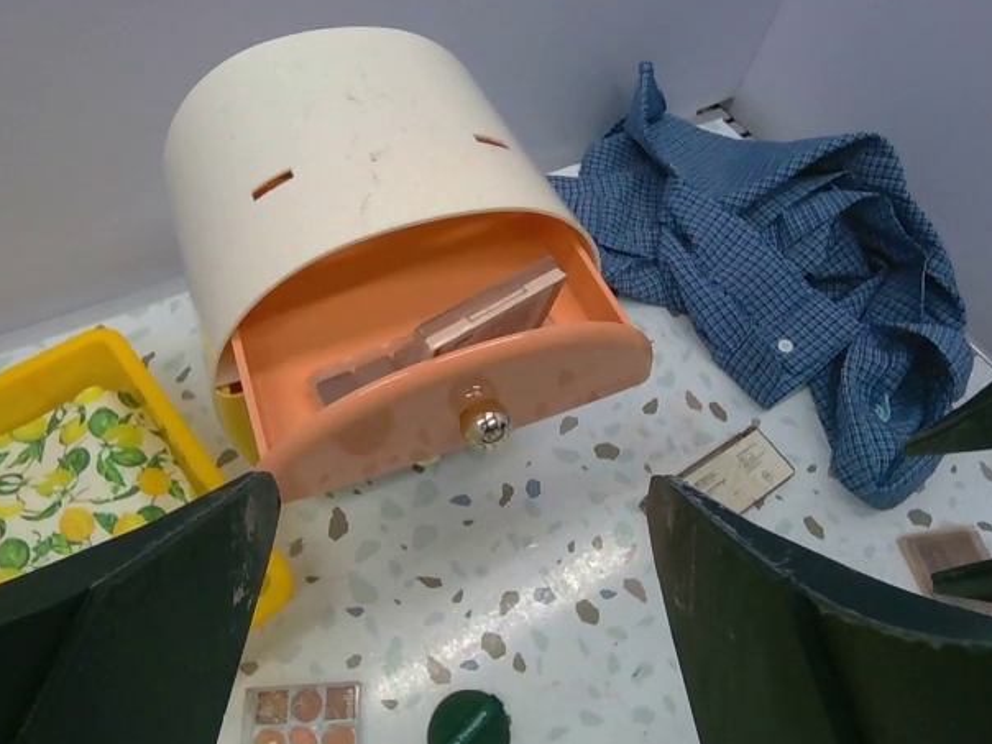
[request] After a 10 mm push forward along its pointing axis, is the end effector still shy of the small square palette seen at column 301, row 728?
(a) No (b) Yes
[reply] (b) Yes
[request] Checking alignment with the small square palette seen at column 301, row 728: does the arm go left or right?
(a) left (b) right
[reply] (a) left
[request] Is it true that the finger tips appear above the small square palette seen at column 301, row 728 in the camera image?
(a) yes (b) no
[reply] (a) yes
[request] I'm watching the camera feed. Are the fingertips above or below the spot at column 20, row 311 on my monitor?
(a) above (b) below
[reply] (b) below
